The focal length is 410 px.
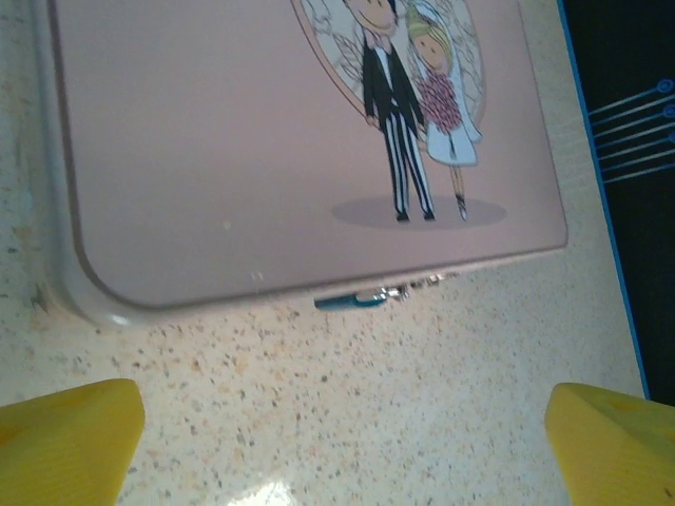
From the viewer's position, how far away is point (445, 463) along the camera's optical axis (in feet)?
0.848

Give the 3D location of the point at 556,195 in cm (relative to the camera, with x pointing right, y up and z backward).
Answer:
(12.3, 3.2, -22.9)

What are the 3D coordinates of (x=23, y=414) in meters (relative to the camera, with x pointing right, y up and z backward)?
(-0.056, -0.029, -0.073)

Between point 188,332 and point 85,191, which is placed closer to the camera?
point 85,191

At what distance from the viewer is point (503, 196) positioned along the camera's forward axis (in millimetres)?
185

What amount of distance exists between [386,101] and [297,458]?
160 mm

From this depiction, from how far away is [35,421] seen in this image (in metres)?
0.071

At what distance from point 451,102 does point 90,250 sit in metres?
0.146

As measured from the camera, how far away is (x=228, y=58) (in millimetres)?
100

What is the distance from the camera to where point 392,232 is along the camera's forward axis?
130 millimetres

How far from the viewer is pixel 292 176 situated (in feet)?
0.352

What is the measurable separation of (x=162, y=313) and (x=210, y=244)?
0.018 m

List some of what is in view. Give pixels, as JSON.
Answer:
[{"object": "tiny silvery-bluish metal padlock", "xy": [353, 300]}]

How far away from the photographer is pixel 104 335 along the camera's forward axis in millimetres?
147

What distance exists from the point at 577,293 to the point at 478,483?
273 mm

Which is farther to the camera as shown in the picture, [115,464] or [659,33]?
[659,33]

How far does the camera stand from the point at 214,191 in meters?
0.092
